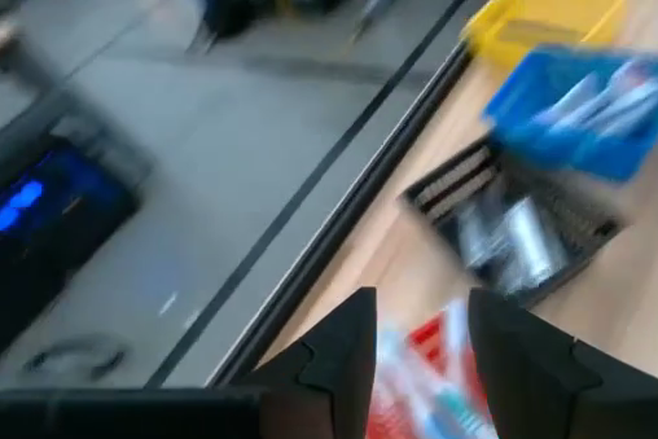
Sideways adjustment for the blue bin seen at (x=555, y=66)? Something like 166 millimetres right.
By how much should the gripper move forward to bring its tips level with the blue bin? About 379 millimetres.
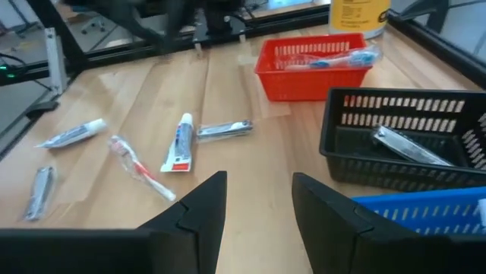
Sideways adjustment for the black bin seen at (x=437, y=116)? Something like 205 millimetres right.
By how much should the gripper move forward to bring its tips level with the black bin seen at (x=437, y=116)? About 165 millimetres.
